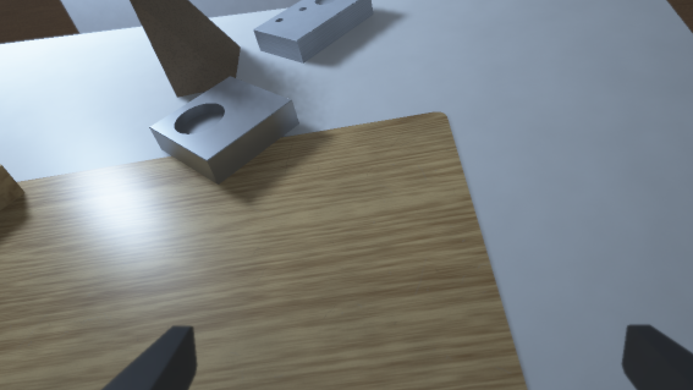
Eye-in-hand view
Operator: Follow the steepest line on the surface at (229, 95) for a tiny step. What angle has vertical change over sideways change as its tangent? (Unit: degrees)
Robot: 0
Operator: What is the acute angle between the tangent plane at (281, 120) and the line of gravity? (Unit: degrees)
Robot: 0
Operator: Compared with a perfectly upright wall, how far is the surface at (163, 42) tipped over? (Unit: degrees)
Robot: 0
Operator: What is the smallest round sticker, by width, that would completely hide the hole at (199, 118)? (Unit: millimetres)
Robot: 38
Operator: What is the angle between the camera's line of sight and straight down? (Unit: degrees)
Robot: 47
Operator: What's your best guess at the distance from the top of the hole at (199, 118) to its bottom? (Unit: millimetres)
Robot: 9
